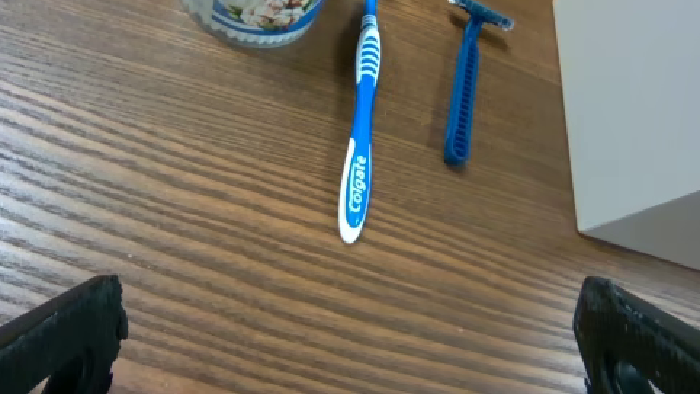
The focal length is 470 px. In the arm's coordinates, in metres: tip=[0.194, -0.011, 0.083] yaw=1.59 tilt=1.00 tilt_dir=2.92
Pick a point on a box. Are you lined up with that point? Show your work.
Box: at (686, 15)
Where the gripper would land if lowered straight down: (255, 340)
Gap right in the picture ≈ 0.183 m
Gap up in the picture ≈ 0.150 m
Picture right, in the arm's axes = (cos(yaw), sin(yaw)) = (cos(1.59), sin(1.59)) = (-0.019, 1.000)
Picture up, in the arm's axes = (-sin(yaw), cos(yaw)) = (-1.000, -0.019)
Move = gap right × picture right + gap up × picture up = 0.183 × (-0.019, 1.000) + 0.150 × (-1.000, -0.019) = (-0.153, 0.180) m
Target = tip + move = (0.194, -0.011) + (-0.153, 0.180) = (0.041, 0.169) m
Length of the move = √((-0.153)² + 0.180²) = 0.236 m
Lined up (within 0.02 m)? 0.236 ≥ 0.02, so no
